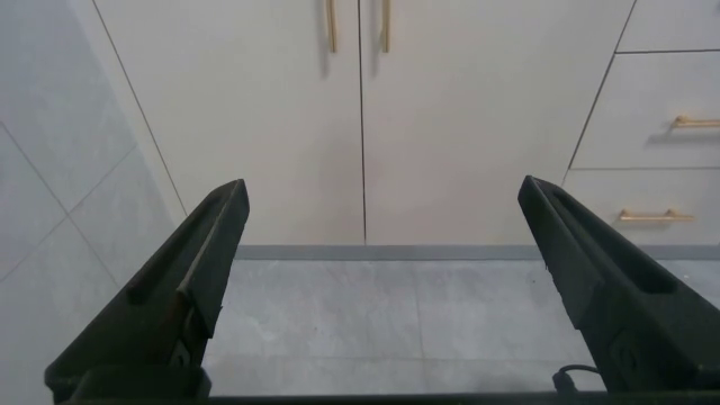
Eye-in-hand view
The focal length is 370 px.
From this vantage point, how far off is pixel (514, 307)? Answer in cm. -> roughly 88.1 centimetres
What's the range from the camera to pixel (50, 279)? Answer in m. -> roughly 0.512 metres
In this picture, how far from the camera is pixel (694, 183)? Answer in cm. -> roughly 74.3 centimetres
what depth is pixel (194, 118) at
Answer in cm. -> roughly 67.0 centimetres
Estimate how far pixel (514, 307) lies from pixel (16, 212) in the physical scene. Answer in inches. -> roughly 37.5 inches
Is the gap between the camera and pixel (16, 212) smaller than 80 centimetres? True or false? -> true
